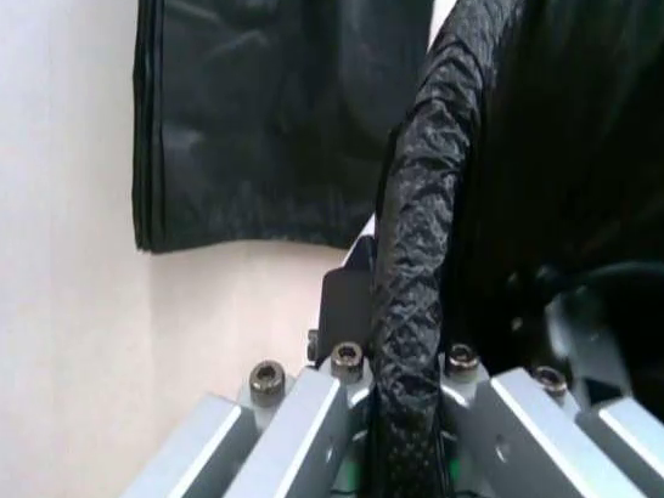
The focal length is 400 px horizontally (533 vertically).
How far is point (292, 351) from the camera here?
0.530 m

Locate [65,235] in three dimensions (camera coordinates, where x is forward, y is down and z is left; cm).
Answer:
(42.0, -1.1, 27.9)

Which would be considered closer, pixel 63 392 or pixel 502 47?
pixel 502 47

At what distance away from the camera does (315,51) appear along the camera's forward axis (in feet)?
1.381

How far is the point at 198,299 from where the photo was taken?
1.570 feet

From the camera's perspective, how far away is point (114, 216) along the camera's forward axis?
1.409 feet

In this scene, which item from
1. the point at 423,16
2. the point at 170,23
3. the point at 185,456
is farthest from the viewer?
the point at 423,16

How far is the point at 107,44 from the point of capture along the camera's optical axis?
15.42 inches

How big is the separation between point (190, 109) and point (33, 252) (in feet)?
0.689

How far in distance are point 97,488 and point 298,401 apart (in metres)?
0.543

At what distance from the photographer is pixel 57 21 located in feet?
1.235

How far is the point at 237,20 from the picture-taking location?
38.3cm

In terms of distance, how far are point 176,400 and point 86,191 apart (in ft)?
0.701

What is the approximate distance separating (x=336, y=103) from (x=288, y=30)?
7.5cm

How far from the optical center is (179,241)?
390 millimetres

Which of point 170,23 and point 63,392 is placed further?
point 63,392

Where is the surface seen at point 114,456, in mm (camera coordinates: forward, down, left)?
(490, 194, 269)

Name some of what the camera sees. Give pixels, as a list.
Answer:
- garbage bag (415, 259)
